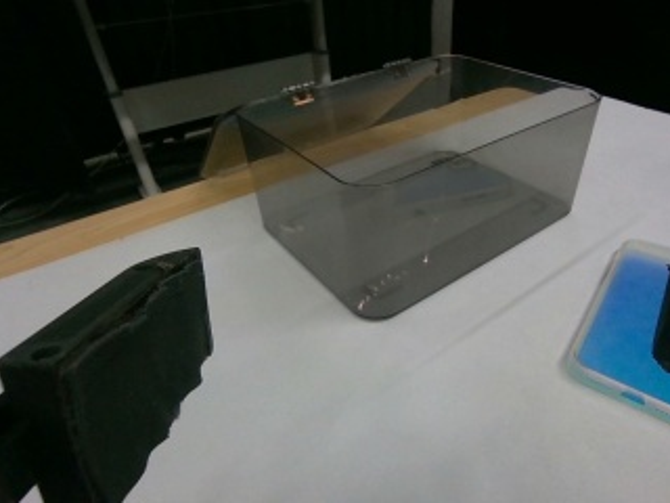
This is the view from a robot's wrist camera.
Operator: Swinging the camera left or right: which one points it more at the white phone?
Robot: right
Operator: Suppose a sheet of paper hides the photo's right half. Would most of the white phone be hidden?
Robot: yes
